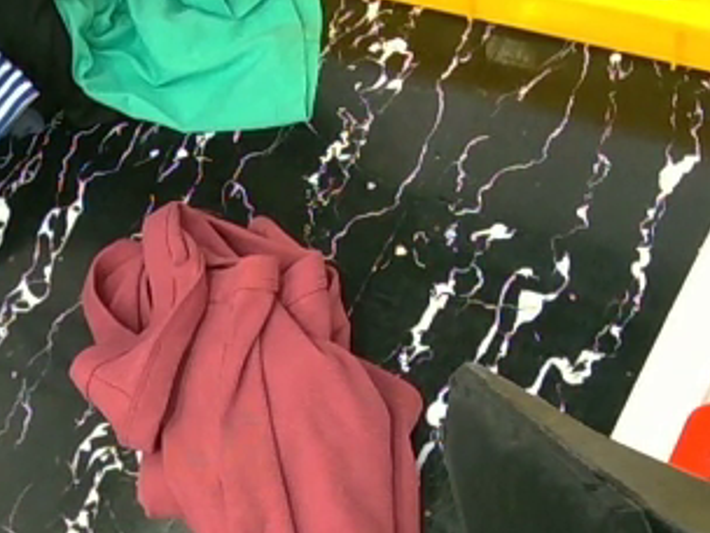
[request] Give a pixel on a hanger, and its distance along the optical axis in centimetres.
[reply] not visible
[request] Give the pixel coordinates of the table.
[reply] x=85, y=487
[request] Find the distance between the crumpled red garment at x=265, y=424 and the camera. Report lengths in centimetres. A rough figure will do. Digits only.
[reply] 46
